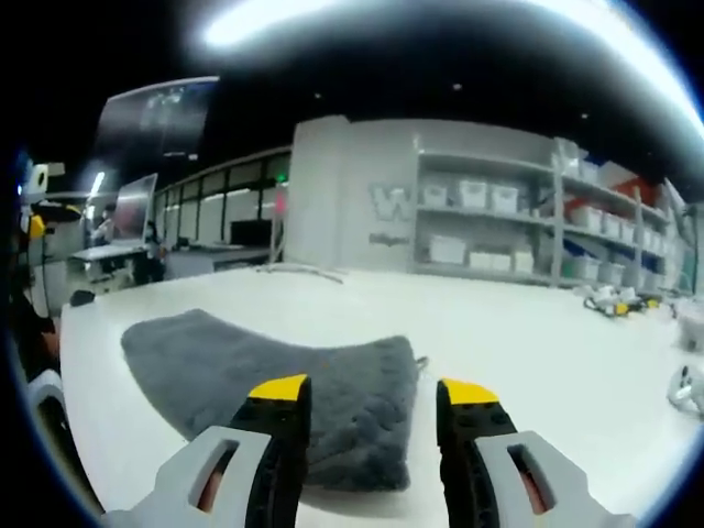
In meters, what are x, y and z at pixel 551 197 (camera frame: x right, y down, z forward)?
(2.349, -0.980, 2.170)

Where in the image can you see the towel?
(275, 375)

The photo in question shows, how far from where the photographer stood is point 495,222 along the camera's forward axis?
2447mm

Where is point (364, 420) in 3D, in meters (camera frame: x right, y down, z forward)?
(-0.001, 0.094, 0.130)

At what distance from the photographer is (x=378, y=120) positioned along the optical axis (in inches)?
105.46

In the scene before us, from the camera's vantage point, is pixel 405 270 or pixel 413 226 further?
pixel 405 270

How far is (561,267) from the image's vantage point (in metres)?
2.061

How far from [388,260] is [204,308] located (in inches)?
98.94

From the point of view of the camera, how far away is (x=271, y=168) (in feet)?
11.847

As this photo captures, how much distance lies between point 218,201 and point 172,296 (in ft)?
15.110

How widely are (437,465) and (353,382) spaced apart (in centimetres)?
9.6

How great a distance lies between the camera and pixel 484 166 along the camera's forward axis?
82.27 inches

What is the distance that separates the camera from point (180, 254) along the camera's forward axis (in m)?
2.005

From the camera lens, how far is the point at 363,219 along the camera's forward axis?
286.9 cm

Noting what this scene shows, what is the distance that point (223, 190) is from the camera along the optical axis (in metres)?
3.921

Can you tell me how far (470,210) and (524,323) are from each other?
5.742ft

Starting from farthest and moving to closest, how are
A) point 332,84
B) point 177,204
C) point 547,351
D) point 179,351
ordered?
1. point 177,204
2. point 332,84
3. point 547,351
4. point 179,351

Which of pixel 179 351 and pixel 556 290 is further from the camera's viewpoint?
pixel 556 290
